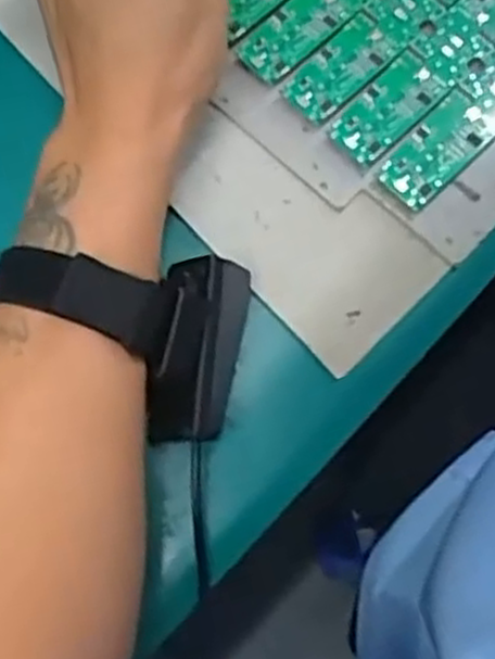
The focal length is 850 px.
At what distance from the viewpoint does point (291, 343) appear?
0.36 metres

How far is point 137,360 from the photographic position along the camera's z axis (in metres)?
0.31

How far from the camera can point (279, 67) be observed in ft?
1.24

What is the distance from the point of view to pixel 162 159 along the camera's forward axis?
12.69 inches

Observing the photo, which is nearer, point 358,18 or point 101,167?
point 101,167

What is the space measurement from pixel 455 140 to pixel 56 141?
175 millimetres

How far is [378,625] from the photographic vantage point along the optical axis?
0.49 metres

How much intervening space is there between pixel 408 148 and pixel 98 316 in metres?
0.16

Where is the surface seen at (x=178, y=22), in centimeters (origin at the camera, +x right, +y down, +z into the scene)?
(-2.6, -11.7, 30.9)

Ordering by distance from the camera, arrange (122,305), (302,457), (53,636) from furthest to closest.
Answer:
(302,457)
(122,305)
(53,636)

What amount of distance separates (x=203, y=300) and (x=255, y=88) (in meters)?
0.12

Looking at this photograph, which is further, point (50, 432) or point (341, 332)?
point (341, 332)

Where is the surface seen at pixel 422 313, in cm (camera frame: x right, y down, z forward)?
(7.4, -0.8, 36.6)

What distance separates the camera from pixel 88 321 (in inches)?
11.76

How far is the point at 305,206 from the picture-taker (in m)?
0.38

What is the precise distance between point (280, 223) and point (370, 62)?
0.284 feet

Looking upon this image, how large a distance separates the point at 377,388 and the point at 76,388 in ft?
0.42

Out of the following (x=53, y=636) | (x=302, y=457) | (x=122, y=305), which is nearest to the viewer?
(x=53, y=636)

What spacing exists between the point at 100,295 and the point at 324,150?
13.3 centimetres

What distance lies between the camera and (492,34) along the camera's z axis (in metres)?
0.38

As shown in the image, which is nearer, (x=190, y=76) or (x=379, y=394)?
(x=190, y=76)

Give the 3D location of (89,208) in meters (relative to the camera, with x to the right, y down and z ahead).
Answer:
(-0.058, -0.044, 0.307)

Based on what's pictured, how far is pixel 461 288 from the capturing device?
36.8cm
